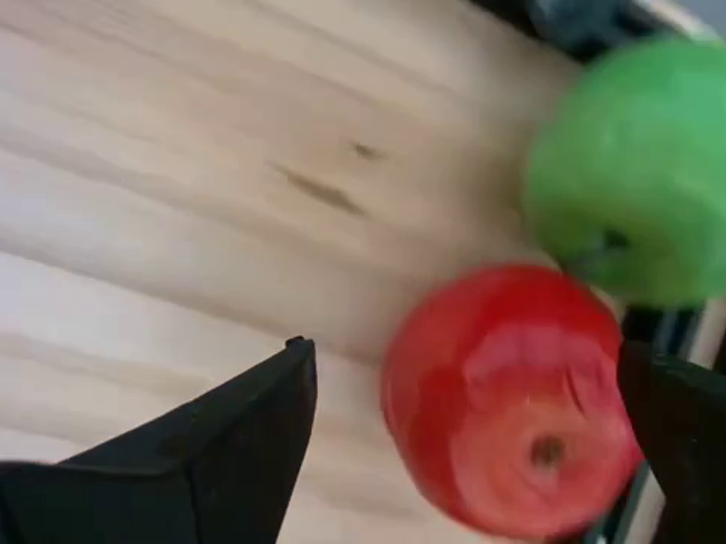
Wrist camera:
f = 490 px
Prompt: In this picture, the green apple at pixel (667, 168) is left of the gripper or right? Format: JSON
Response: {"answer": "right"}

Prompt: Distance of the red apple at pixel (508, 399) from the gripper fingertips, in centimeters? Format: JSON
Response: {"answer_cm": 2.6}

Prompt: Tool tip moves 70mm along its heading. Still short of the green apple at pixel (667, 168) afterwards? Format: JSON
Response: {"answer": false}

